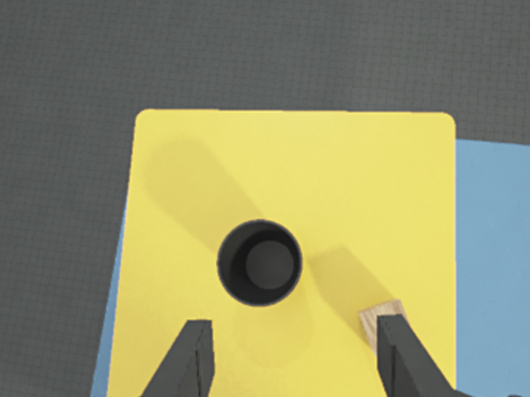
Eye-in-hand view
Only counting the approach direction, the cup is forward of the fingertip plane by 36.0 cm.
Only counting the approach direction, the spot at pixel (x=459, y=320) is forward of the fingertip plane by 32.1 cm.
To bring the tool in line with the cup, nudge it left.
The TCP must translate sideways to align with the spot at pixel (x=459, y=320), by 18.7 cm right.
